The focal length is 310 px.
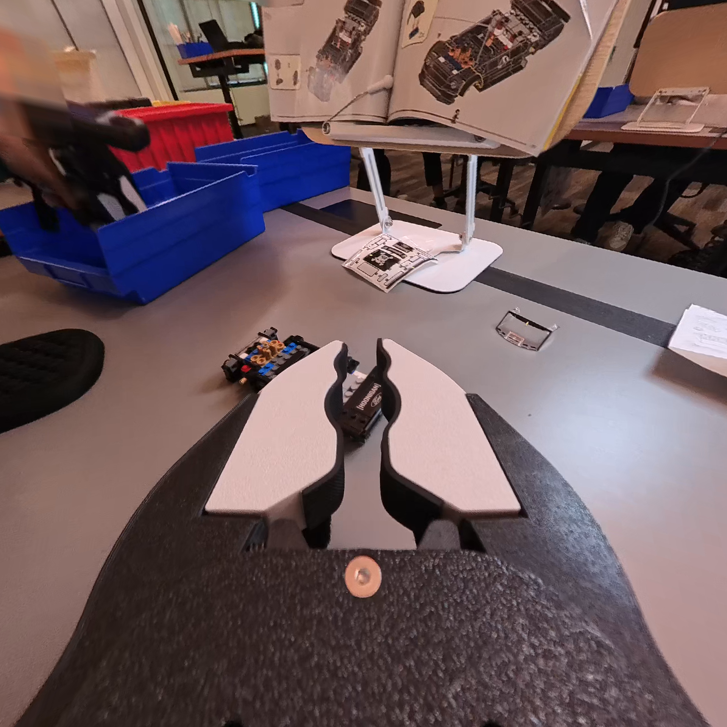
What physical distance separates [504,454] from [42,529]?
293 millimetres

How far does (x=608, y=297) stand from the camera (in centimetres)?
35.5

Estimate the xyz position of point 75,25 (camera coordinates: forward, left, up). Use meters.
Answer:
(4.640, 4.387, 5.147)

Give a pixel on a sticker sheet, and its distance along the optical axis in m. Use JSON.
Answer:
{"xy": [387, 261], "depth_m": 0.421}

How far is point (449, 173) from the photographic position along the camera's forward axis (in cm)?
315.6

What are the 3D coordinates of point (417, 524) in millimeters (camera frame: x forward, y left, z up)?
(72, -13, -38)

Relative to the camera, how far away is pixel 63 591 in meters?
0.18

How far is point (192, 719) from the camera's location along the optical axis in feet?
0.12

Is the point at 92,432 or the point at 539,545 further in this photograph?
the point at 92,432

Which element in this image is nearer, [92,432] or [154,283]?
[92,432]

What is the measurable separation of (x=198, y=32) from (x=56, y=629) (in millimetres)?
7778

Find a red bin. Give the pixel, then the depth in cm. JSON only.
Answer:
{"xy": [177, 133], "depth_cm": 69.6}

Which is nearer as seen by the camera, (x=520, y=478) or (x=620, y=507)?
(x=520, y=478)

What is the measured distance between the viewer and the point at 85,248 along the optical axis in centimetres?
47.6

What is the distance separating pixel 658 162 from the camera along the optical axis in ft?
3.66

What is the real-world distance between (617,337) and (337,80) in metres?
0.40

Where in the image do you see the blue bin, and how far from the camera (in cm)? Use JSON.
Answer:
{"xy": [157, 240], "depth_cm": 38.6}

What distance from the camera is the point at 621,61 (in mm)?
3017

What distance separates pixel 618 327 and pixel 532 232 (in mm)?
250

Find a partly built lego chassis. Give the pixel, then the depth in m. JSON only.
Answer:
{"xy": [267, 360], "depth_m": 0.276}

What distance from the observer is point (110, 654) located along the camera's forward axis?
42mm

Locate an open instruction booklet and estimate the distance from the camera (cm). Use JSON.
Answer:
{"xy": [413, 59], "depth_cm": 27.5}
